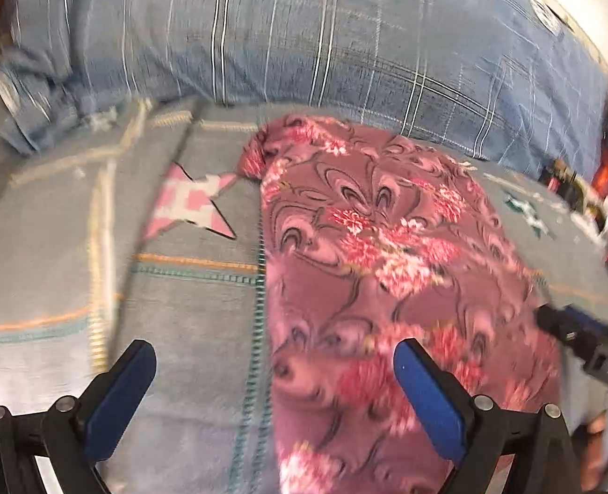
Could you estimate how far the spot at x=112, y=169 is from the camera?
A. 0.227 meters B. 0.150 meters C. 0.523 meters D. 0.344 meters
A
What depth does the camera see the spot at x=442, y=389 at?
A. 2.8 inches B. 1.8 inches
A
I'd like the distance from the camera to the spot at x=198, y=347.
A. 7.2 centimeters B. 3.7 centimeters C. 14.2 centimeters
C
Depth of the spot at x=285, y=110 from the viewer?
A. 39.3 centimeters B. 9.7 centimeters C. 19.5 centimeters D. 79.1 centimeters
A
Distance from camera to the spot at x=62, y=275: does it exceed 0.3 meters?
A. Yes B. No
B
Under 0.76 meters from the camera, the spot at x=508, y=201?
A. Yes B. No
A
